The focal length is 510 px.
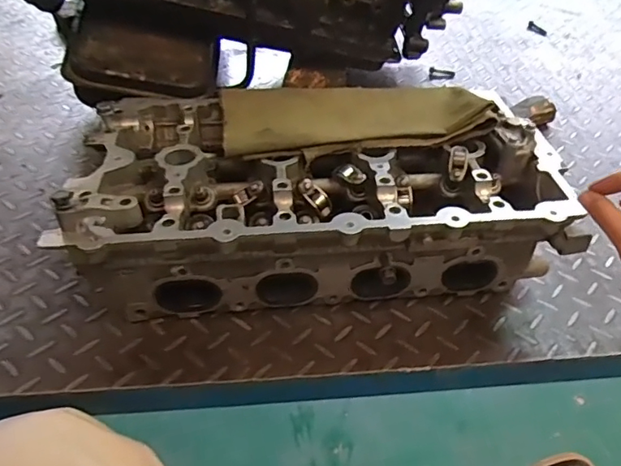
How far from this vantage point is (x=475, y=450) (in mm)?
1061

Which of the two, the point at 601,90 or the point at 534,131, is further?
the point at 601,90

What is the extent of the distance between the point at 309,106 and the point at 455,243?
21.7cm

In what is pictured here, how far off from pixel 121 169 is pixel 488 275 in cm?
36.7

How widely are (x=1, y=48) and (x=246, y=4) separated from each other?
0.500m

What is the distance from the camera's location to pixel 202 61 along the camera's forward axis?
2.534 ft

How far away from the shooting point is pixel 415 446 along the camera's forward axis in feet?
3.578

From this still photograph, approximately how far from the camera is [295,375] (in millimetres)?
468

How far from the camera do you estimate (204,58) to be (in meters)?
0.777

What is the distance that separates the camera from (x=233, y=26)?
77.1cm

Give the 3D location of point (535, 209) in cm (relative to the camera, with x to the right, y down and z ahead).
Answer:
(19.4, -2.1, 43.1)

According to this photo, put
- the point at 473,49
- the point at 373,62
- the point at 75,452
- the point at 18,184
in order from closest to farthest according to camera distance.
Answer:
the point at 75,452 → the point at 18,184 → the point at 373,62 → the point at 473,49

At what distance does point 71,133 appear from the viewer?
0.753 m

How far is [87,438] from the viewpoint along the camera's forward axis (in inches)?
16.12

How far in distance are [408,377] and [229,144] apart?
277 millimetres

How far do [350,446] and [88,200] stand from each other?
2.893 feet

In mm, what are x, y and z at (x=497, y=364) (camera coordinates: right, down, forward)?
(178, 126, 477)

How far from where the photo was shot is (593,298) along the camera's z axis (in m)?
0.532

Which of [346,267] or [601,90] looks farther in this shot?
[601,90]

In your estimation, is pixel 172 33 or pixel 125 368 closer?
pixel 125 368

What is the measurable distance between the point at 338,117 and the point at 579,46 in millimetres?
752

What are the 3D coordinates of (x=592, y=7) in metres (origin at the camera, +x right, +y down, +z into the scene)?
(0.654, -0.524, 1.149)

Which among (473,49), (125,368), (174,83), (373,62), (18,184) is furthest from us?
(473,49)
